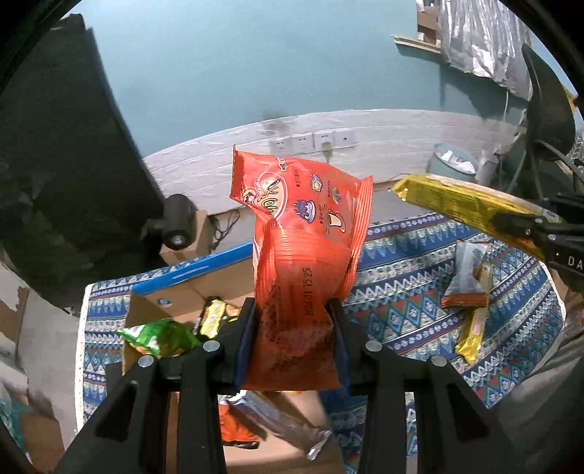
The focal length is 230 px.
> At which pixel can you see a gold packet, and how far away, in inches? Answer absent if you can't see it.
(x=464, y=206), 6 inches
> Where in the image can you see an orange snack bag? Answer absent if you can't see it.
(x=302, y=232)
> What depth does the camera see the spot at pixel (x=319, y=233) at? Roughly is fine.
4 inches
